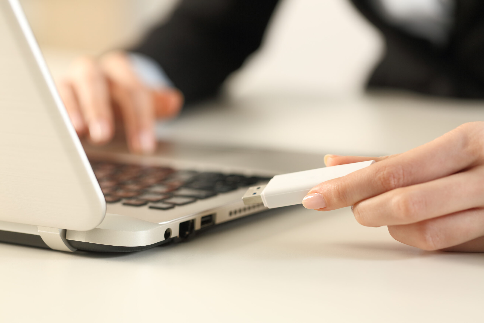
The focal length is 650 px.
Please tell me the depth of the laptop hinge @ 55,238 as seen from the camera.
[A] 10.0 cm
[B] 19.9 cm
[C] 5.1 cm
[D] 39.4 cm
D
